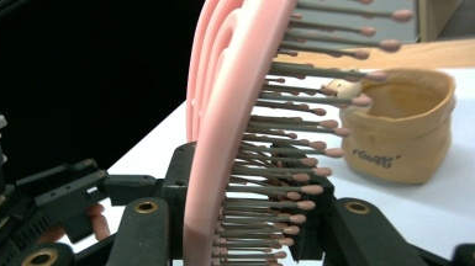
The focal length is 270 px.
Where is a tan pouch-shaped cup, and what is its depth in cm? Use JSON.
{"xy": [395, 145], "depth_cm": 20.6}
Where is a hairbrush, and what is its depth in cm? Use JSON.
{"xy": [239, 223], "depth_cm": 7.9}
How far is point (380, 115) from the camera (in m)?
0.257
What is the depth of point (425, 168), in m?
0.213
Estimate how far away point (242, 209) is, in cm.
7.7
